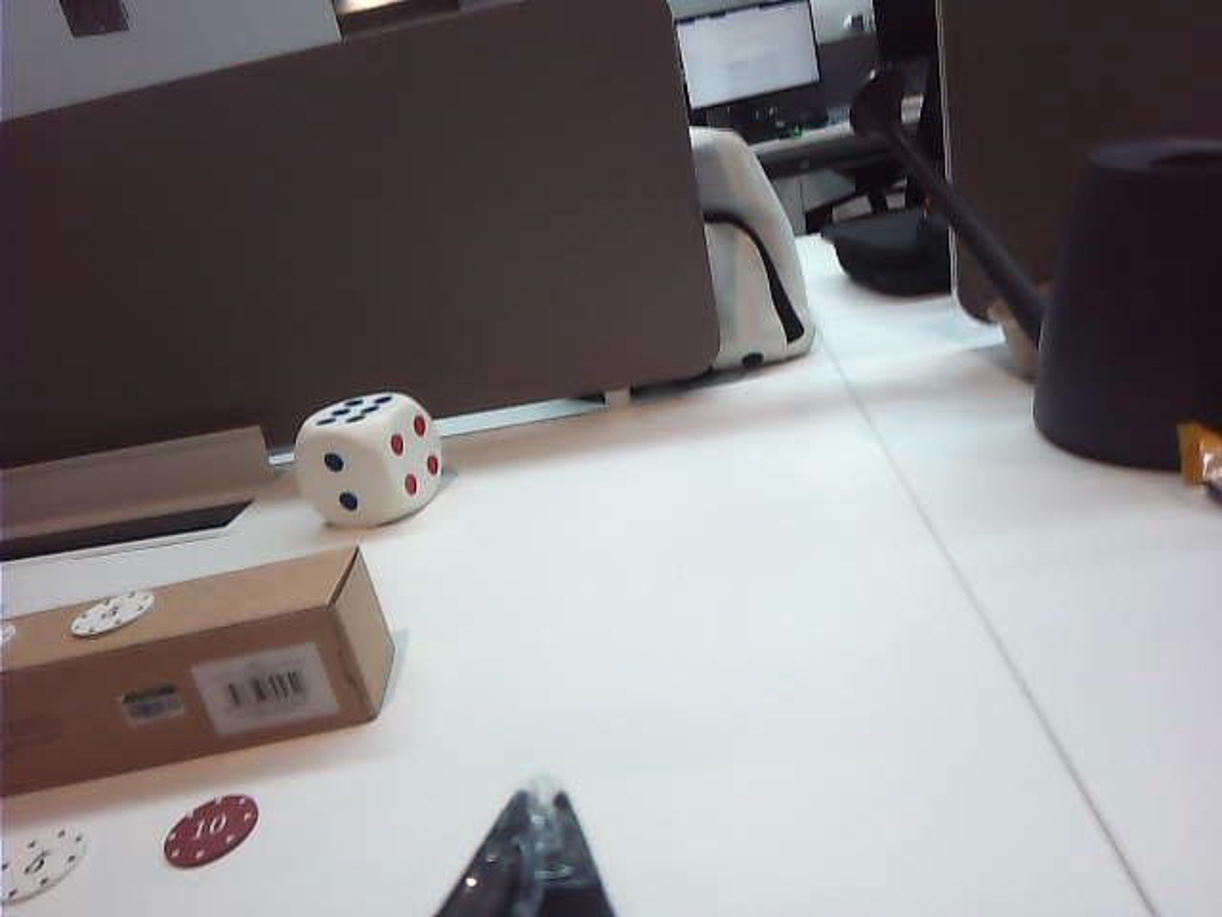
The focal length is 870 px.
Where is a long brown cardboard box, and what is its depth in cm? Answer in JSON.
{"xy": [277, 650], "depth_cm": 40.8}
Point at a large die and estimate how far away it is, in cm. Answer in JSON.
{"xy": [367, 463], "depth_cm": 62.7}
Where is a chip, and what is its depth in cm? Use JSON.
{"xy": [222, 822], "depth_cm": 37.7}
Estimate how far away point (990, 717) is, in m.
0.346
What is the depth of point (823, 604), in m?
0.440
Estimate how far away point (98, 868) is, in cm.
36.6
